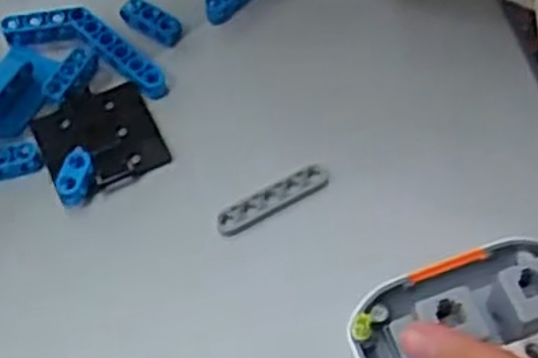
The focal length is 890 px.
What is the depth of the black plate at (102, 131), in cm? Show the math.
Endpoints: (44, 163), (154, 120)
True size: about 5.0 cm
Apparent size = sqrt((154 - 44)^2 + (163 - 120)^2) = 118 px
Distance = focal length * true size / apparent size = 890 * 5.0 / 118 = 37.7 cm
